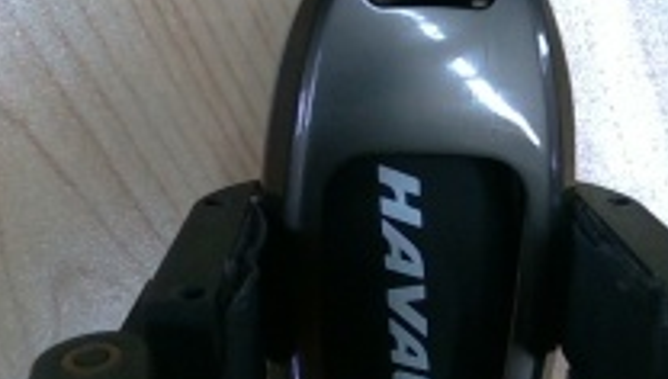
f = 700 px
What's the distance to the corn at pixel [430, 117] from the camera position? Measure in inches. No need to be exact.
No corn in view, so I can't say.

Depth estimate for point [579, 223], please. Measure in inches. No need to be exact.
3 in

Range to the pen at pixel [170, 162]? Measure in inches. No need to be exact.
I can't see the pen here.

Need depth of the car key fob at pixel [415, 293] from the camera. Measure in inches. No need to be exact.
3 in

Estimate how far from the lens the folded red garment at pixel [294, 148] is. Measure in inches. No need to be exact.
I can't see the folded red garment here.

